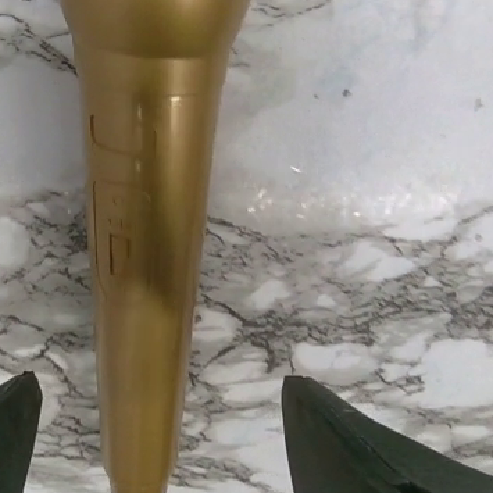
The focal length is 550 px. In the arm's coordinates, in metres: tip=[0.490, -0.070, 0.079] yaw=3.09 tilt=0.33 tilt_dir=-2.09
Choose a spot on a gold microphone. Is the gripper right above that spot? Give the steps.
Gold microphone: at (152, 39)
Going straight down, the gripper lands at: (156, 341)
Error right in the image ≈ 0.002 m
Error up in the image ≈ 0.085 m
Image right, in the arm's axes = (cos(yaw), sin(yaw)) = (cos(3.09), sin(3.09)) = (-0.999, 0.052)
Image up, in the arm's axes = (-sin(yaw), cos(yaw)) = (-0.052, -0.999)
Move = error right · image right + error up · image up = 0.002 · (-0.999, 0.052) + 0.085 · (-0.052, -0.999) = (-0.006, -0.085) m
Goal = tip + move = (0.490, -0.070) + (-0.006, -0.085) = (0.484, -0.155) m
Length of the move = √((-0.006)² + (-0.085)²) = 0.085 m
Lined up (within 0.02 m)? 0.085 ≥ 0.02, so no
